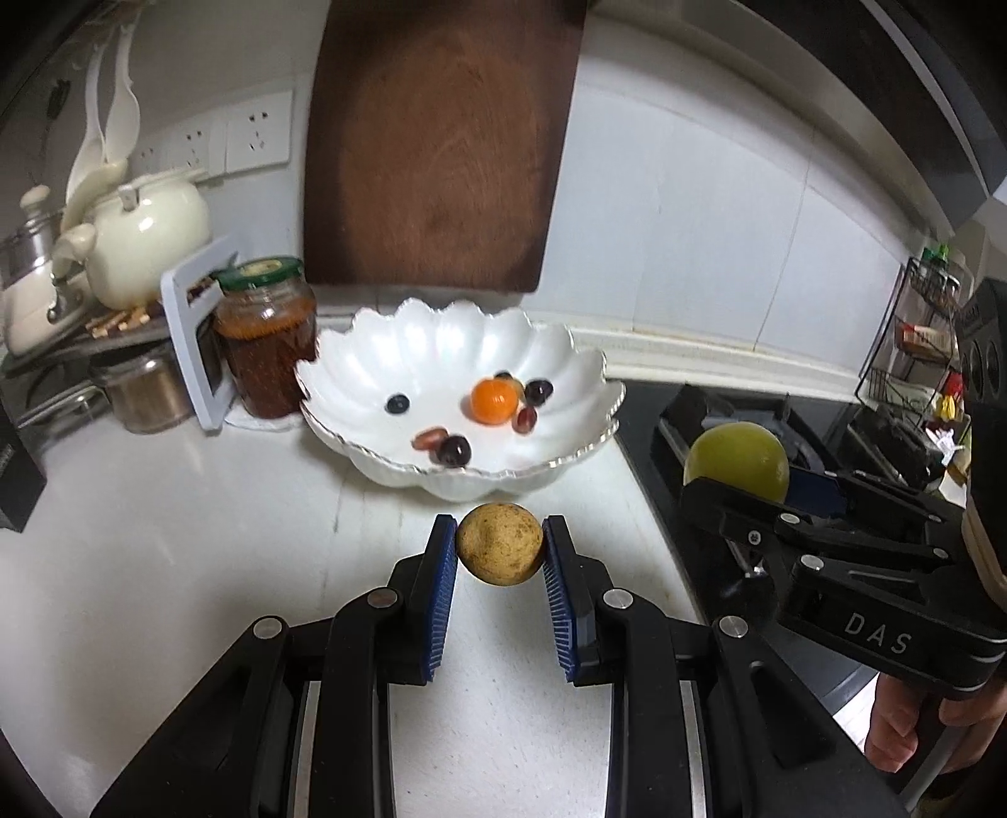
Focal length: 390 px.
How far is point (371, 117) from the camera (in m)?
0.279
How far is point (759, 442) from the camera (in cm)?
13.3
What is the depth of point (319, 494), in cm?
28.3
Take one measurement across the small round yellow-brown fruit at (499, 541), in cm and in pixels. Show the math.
True size ≈ 2.5 cm
Edge pixels: (499, 503), (499, 585)
Size in pixels = 585 - 503 = 82 px
